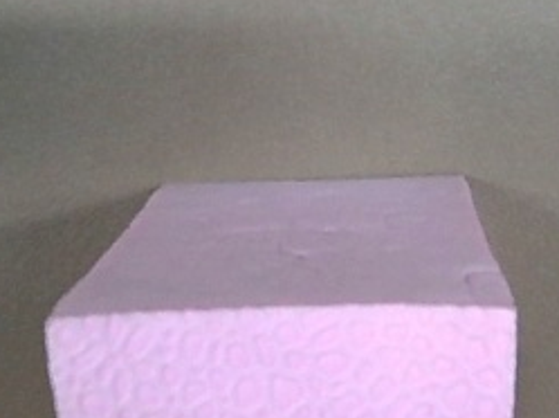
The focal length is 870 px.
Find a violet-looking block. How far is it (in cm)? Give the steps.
Position in the image: (281, 362)
Edge pixels: (55, 398), (512, 398)
Size in pixels = 512 - 55 = 457 px
True size: about 5.9 cm
Distance = focal length * true size / size in pixels = 870 * 5.9 / 457 = 11.2 cm
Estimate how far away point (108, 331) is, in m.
0.11
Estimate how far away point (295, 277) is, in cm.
11.9
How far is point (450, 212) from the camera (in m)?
0.15
